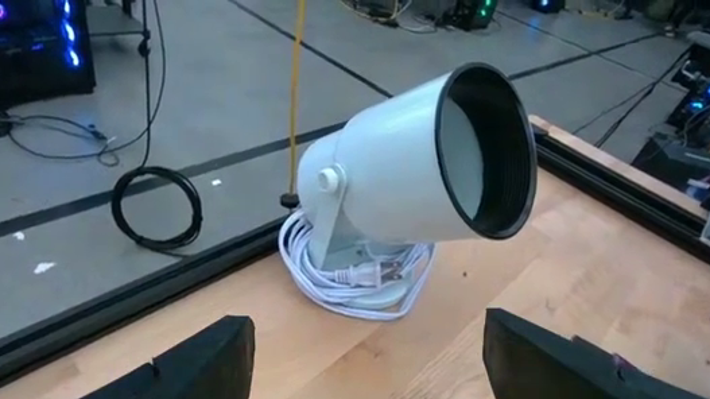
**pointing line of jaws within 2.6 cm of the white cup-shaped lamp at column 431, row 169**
nope

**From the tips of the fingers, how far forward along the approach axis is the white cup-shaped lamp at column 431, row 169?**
14.5 cm

